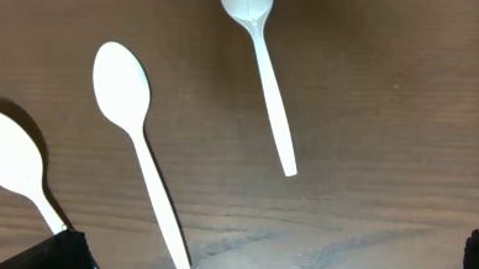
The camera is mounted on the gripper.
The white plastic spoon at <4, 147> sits 27.1 cm from the camera.
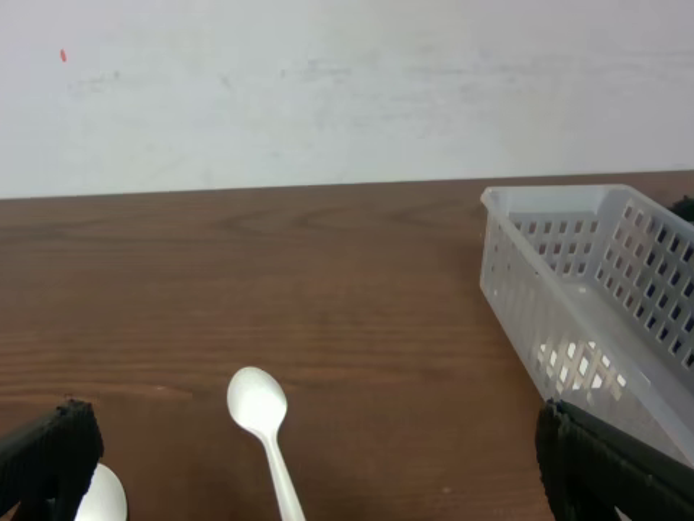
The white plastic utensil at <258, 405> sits 29.9 cm from the camera.
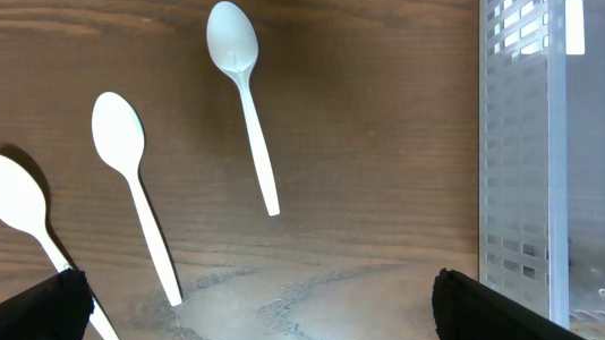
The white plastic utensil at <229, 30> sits 28.1 cm from the camera.
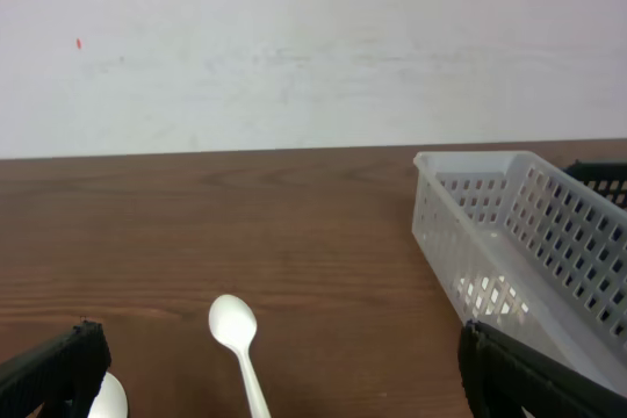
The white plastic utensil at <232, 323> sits 30.0 cm from the camera.
